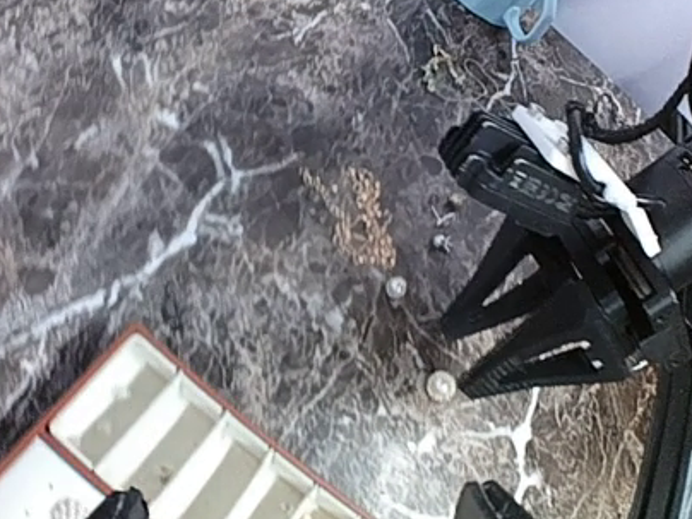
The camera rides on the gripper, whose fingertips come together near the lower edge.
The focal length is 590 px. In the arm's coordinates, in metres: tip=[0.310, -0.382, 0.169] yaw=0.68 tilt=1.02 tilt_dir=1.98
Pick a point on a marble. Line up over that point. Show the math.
Marble: at (110, 62)
Going straight down, the gripper lands at: (155, 518)
Gap right in the picture ~ -0.051 m
Gap up in the picture ~ 0.230 m
Picture right, in the arm's axes = (cos(yaw), sin(yaw)) = (cos(0.68), sin(0.68)) = (0.778, 0.629)
Picture up, in the arm's axes = (-sin(yaw), cos(yaw)) = (-0.629, 0.778)
Move = gap right * picture right + gap up * picture up = -0.051 * (0.778, 0.629) + 0.230 * (-0.629, 0.778) = (-0.184, 0.147) m
New position = tip + move = (0.310, -0.382) + (-0.184, 0.147) = (0.126, -0.235) m
Length of the move = sqrt((-0.184)**2 + 0.147**2) = 0.236 m
Lined up already (within 0.02 m)? 0.236 >= 0.02, so no
